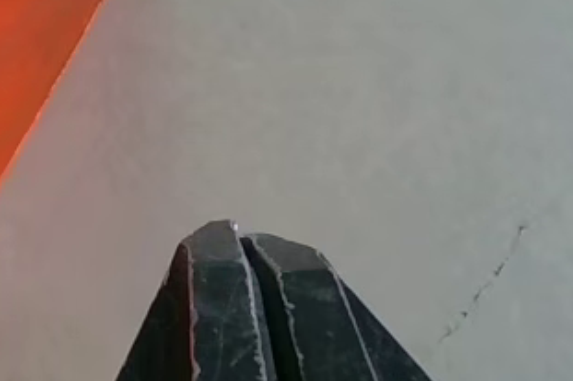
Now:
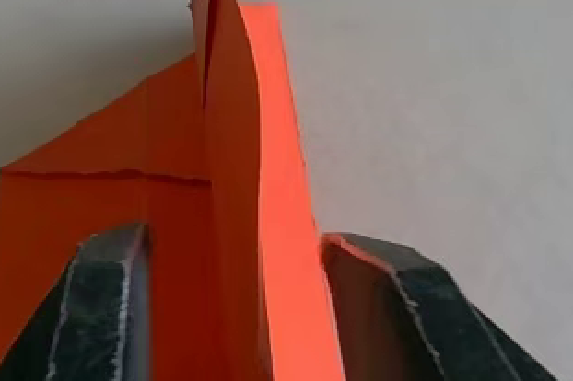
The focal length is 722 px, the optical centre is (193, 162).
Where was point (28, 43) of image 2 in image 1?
out of view
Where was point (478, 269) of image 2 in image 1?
[343, 23]
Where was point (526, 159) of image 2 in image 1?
out of view
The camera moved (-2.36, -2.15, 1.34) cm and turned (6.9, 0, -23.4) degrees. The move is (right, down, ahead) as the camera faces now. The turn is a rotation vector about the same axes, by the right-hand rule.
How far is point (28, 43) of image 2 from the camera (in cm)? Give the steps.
Same point in image 1: out of view, so can't triangulate
Depth: about 19.9 cm
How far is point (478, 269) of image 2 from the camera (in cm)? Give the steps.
Same point in image 1: (343, 23)
Lens distortion: small
Without the rotation = (343, 23) rotated by (-6.9, 0, 23.4) degrees = (366, 179)
Disparity in x = 366 - 478 = -112 px
Pixels from centre = 366 - 193 = 173 px
Depth = (focal length * move right - pixels from centre * move ahead) / disparity = (722 * (-2.36) - 173 * 1.34) / (-112) = (-1703.92 - 231.82) / (-112) = -1935.74 / (-112) = 17.3 cm
